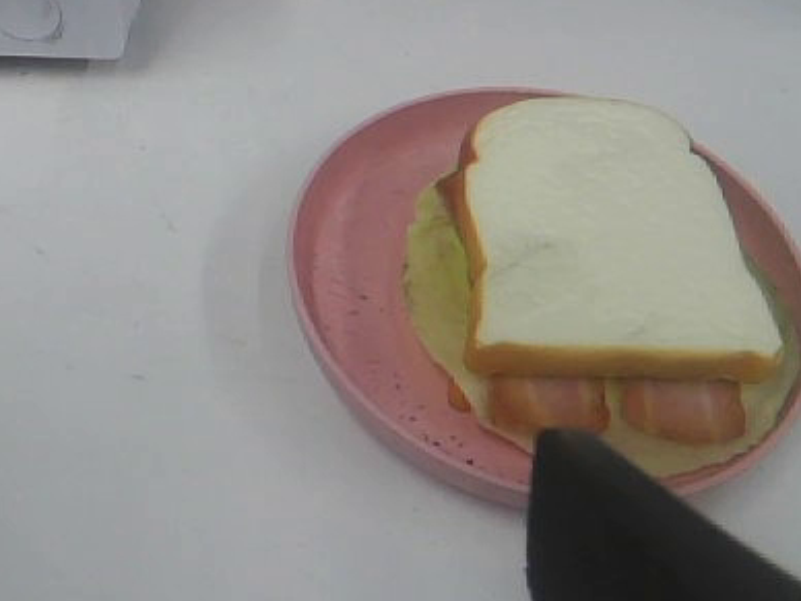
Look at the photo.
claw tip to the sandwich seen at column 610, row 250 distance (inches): 12.1
